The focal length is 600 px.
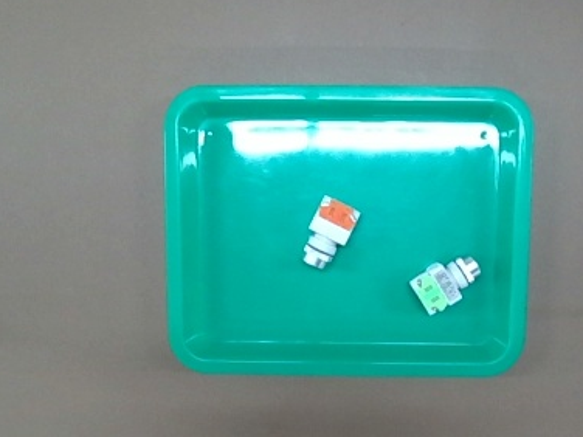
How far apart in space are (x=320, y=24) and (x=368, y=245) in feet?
0.690

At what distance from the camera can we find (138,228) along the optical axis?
1.945ft

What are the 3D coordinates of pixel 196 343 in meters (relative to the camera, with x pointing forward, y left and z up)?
(0.569, 0.090, -0.119)

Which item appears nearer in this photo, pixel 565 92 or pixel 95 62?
pixel 565 92

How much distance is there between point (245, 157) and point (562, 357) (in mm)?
362

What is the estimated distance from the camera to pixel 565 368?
0.556 meters

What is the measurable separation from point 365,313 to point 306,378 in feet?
0.284

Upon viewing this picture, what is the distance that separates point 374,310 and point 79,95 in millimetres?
347

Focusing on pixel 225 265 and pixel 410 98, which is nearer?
pixel 410 98

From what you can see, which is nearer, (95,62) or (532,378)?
(532,378)

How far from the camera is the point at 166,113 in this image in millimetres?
559

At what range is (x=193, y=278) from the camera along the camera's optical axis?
0.574 meters

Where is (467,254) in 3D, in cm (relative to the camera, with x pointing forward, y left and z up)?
(56.5, -16.9, -3.5)

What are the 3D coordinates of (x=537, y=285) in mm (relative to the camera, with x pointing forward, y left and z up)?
(559, -236, -64)

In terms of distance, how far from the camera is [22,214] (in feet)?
1.979

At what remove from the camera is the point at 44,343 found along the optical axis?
1.975 ft

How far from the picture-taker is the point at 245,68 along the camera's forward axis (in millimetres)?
583

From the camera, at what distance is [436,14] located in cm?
56.7

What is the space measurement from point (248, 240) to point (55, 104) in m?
0.224

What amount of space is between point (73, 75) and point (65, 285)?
0.659ft

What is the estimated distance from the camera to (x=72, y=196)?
1.963ft
